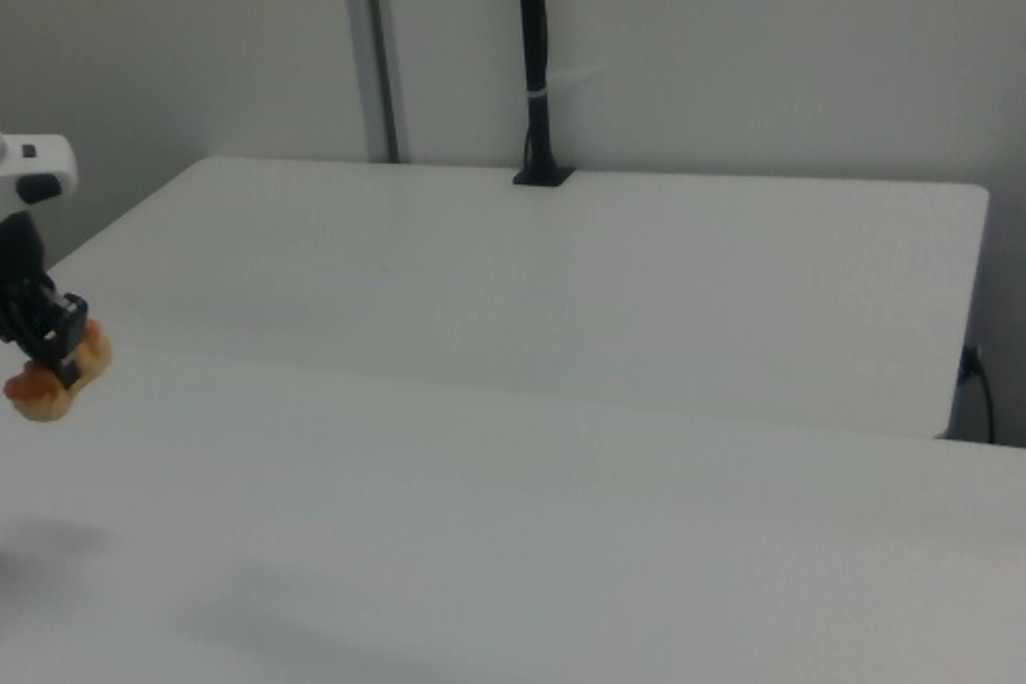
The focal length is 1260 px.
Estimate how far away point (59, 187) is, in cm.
97.8
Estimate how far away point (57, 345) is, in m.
1.06
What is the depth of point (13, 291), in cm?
104.3
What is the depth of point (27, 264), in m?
1.02
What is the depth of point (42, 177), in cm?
96.9
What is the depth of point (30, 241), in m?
1.01
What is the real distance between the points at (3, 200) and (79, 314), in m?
0.12
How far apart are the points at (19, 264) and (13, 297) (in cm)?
4.2
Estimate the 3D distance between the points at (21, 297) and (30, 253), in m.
0.04
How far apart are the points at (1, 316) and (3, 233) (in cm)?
10.2
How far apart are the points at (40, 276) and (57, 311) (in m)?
0.03
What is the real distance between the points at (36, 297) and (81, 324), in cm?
4.7
